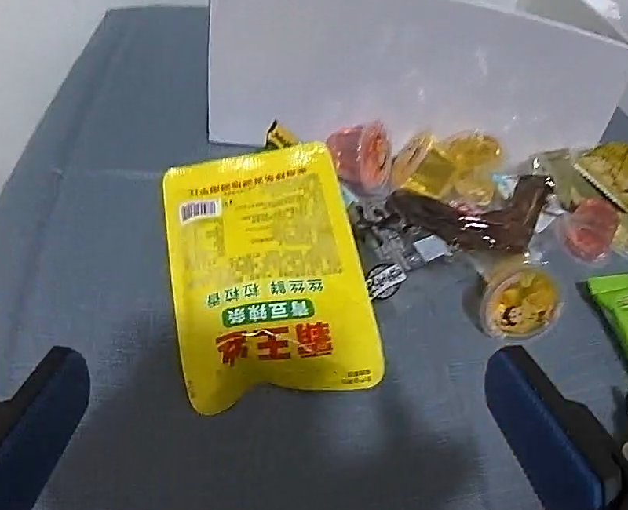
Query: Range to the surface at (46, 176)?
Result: 267 mm
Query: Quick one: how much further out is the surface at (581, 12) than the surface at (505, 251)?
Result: 75 mm
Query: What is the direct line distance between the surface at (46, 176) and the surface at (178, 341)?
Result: 150 mm
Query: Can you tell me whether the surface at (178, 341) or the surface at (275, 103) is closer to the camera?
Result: The surface at (178, 341)
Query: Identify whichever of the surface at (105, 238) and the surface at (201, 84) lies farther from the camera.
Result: The surface at (201, 84)
